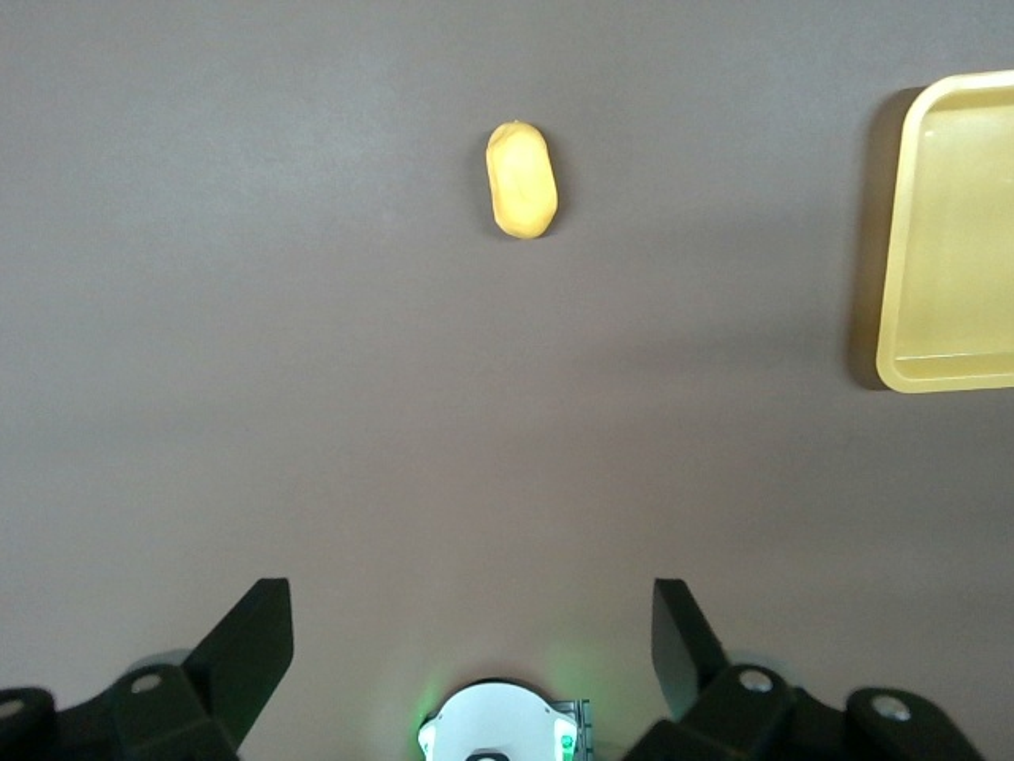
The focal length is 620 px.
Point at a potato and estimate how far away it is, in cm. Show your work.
Location: (523, 186)
Edges: (514, 123), (530, 239)
Size in pixels = √((530 - 514)² + (239 - 123)²) = 117 px
Real size ≈ 9.1 cm
Depth = focal length · real size / size in pixels = 620 · 9.1 / 117 = 48.2 cm
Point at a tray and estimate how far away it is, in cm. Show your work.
Location: (948, 284)
Edges: (945, 80), (945, 389)
Size in pixels = 389 - 80 = 309 px
Real size ≈ 25.9 cm
Depth = focal length · real size / size in pixels = 620 · 25.9 / 309 = 52.0 cm
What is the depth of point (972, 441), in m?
0.588
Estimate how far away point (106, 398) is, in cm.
61.9
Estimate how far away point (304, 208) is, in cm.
55.1
